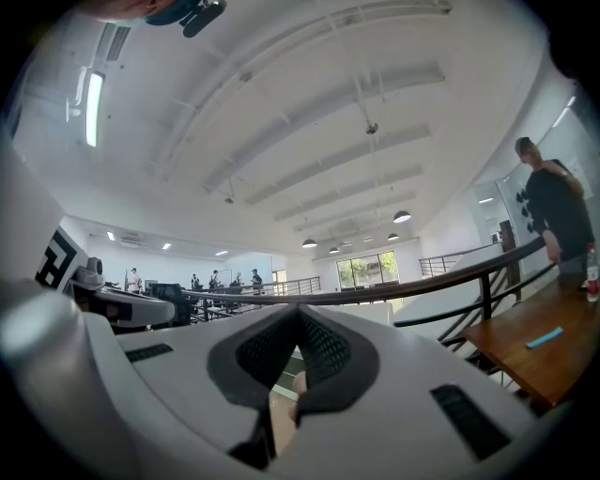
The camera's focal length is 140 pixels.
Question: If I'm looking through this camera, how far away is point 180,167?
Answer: 236.7 cm

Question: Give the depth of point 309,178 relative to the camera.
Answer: 349.8 cm

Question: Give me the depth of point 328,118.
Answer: 206.8 cm

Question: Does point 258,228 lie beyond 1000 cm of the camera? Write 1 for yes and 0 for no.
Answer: 0

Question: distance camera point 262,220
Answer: 558.3 cm

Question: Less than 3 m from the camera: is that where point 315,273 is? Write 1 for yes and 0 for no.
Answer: 0

